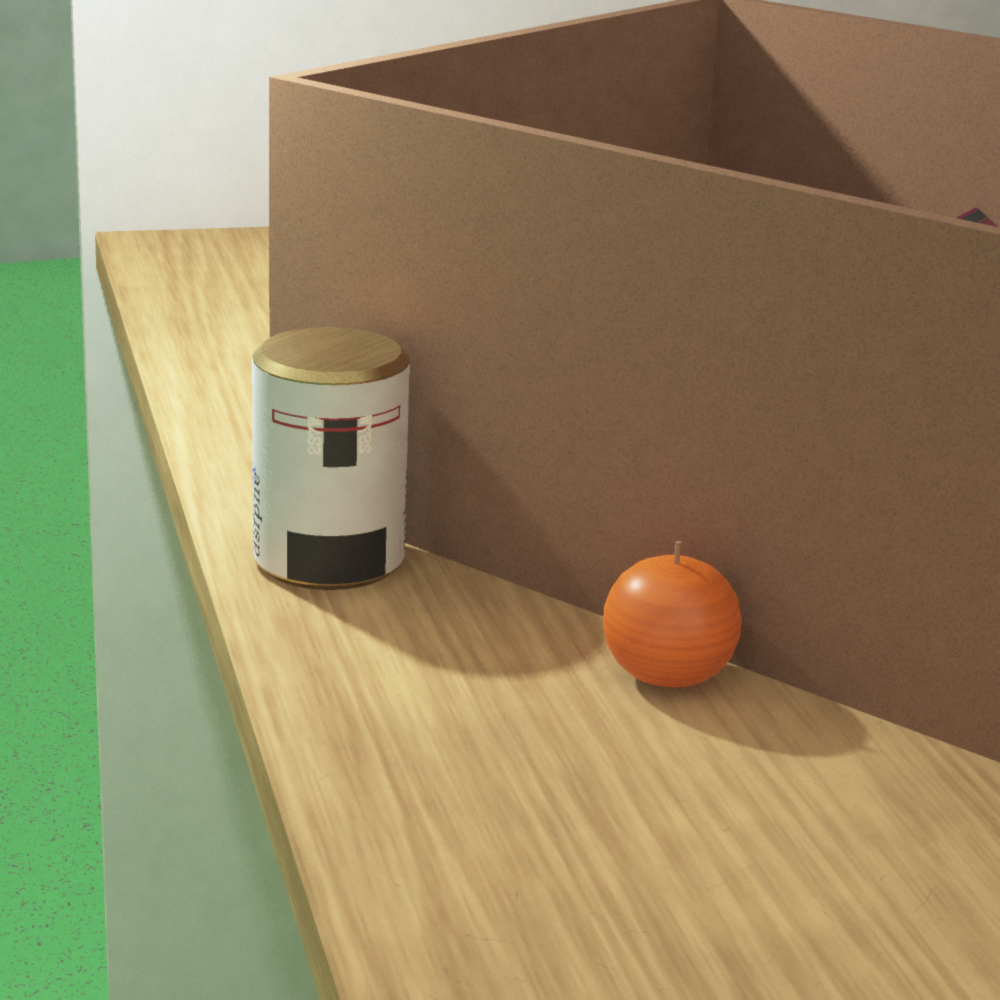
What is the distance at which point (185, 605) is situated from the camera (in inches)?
66.72

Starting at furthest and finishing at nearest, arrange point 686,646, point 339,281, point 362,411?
point 339,281, point 362,411, point 686,646

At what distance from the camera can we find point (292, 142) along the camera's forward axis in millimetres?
1028

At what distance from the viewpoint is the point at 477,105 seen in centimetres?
114.5

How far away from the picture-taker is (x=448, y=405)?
1.013 metres

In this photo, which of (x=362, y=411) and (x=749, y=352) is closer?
(x=749, y=352)

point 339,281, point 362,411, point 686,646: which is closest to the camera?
point 686,646

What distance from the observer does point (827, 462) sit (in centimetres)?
88.6

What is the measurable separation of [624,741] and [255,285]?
0.662 metres

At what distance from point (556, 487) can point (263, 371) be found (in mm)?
146

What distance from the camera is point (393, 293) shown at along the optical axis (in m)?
1.014

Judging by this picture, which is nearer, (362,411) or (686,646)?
(686,646)

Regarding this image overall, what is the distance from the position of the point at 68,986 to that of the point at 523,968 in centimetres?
130.5

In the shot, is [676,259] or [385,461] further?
[385,461]

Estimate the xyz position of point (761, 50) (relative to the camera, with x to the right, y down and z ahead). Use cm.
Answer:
(16.2, -27.8, 129.9)

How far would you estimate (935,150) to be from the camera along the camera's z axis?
1.245 meters

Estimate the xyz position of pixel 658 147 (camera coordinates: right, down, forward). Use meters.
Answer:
(0.098, -0.218, 1.298)

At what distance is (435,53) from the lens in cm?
110.5

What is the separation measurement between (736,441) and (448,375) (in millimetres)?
162

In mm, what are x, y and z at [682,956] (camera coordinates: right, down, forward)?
(64, 160, 738)

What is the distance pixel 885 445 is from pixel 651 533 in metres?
0.133

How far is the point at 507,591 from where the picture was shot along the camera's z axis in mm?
1010

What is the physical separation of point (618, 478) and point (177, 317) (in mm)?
508
